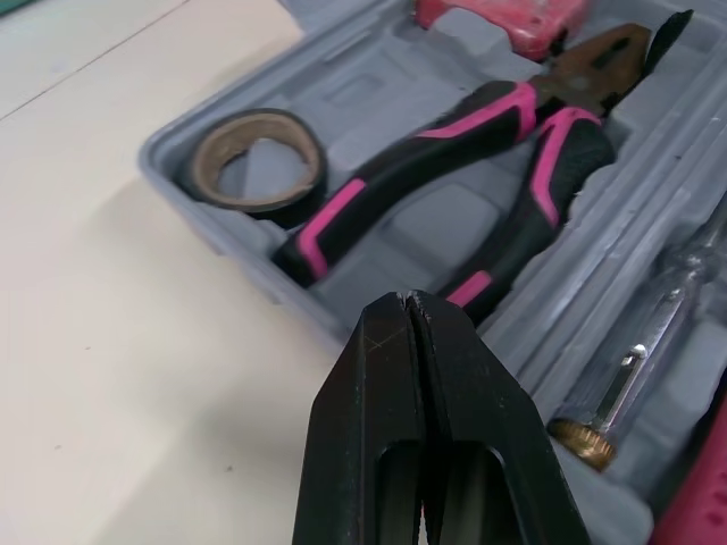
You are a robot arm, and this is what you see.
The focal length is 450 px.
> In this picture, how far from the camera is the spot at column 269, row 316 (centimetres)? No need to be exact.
~12 cm
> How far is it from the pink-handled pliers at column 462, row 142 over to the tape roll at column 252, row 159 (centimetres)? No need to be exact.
~7 cm
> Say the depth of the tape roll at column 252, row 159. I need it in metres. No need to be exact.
~0.14 m
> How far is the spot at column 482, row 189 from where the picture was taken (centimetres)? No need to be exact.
~14 cm
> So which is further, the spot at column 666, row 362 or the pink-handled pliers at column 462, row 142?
The pink-handled pliers at column 462, row 142
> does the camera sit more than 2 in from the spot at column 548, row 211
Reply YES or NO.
YES
